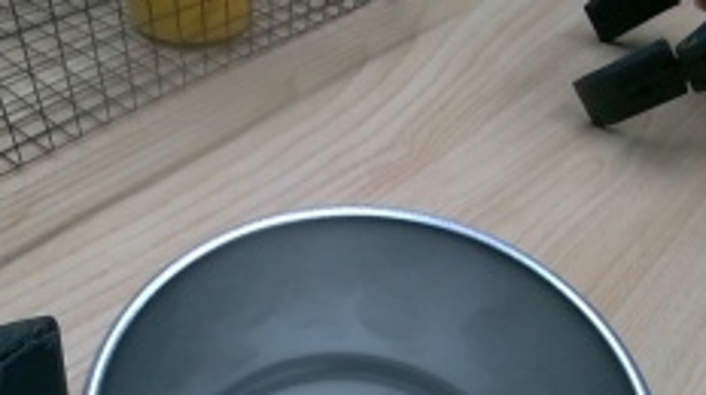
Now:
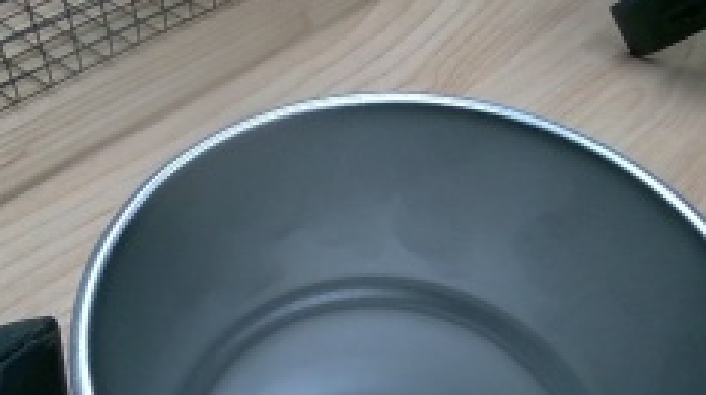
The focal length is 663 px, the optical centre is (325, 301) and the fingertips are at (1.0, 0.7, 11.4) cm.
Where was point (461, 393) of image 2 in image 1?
out of view
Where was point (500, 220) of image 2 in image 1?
[447, 312]
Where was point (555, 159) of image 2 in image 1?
[490, 267]
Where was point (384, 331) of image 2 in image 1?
out of view
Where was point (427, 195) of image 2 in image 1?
[386, 288]
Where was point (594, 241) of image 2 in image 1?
[527, 334]
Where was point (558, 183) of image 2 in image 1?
[493, 286]
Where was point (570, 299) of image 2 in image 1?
[507, 381]
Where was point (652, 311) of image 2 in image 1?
out of view
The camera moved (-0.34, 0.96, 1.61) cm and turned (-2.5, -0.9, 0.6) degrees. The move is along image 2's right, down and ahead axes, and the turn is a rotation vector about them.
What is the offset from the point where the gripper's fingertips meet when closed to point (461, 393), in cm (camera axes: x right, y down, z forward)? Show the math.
Match in image 1: out of view, so can't triangulate
Depth by eye ≈ 13.7 cm
Right of the camera = (x - centre x) · depth / focal length = (461 - 325) · 13.7 / 663 = 2.8 cm
Down from the camera = (y - centre y) · depth / focal length = (393 - 301) · 13.7 / 663 = 1.9 cm
Offset = (right, down, depth) - fingertips = (2.8, 1.9, 13.7) - (1.0, 0.7, 11.4) = (1.8, 1.2, 2.3) cm
Between the fingers? no
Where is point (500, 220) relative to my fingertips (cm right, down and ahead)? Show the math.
Match in image 1: (447, 312)
Lens distortion: small
Corrected for the turn = (447, 312) rotated by (2.5, 0.9, -0.6) degrees = (458, 282)
Parallax in y = 282 - 220 = 62 px
Pixels from centre = 282 - 301 = -19 px
Depth = (focal length · move down - pixels from centre · move ahead) / parallax = (663 · 0.96 - (-19) · 1.61) / 62 = (636.48 - (-30.59)) / 62 = 667.07 / 62 = 10.8 cm
Right of the camera = (x - centre x) · depth / focal length = (500 - 325) · 10.8 / 663 = 2.9 cm
Down from the camera = (y - centre y) · depth / focal length = (220 - 301) · 10.8 / 663 = -1.3 cm
Offset = (right, down, depth) - fingertips = (2.9, -1.3, 10.8) - (1.0, 0.7, 11.4) = (1.9, -2.0, -0.6) cm
Between the fingers? no
